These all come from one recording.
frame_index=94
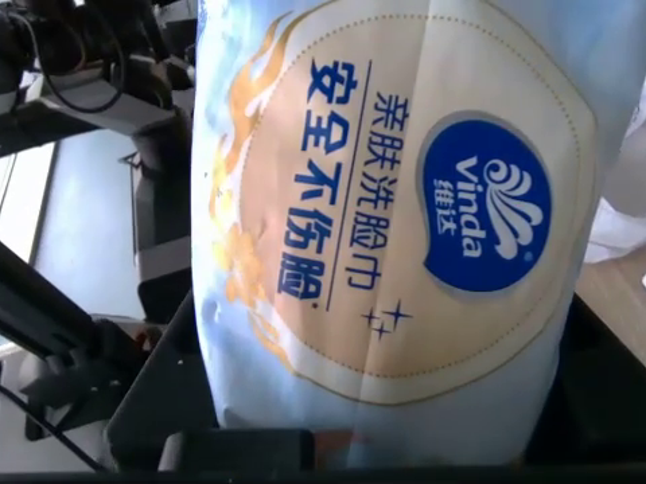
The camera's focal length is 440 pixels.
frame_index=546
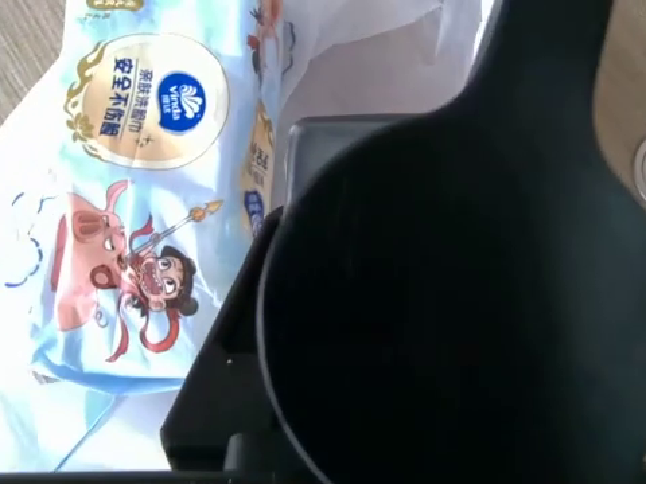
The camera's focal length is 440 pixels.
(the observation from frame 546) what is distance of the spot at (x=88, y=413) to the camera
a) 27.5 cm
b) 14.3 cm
b

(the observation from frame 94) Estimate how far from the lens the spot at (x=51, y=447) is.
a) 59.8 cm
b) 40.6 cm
b

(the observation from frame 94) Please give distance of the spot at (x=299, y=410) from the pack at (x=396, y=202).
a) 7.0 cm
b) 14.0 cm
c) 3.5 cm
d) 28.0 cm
c

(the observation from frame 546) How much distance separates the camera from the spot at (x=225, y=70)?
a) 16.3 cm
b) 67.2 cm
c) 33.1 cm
a

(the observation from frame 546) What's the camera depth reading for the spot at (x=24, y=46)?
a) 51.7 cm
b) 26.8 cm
b

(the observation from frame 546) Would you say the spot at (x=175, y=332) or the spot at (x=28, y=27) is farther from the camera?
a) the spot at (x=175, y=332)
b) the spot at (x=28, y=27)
b

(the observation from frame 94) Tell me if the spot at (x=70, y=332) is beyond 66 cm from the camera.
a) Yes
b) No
b

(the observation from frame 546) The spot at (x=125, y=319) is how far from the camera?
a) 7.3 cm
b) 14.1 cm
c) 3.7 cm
b

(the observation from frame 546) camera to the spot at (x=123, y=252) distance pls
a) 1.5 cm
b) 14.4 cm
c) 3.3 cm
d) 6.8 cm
b

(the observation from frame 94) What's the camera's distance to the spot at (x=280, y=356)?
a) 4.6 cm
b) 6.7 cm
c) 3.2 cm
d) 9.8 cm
b

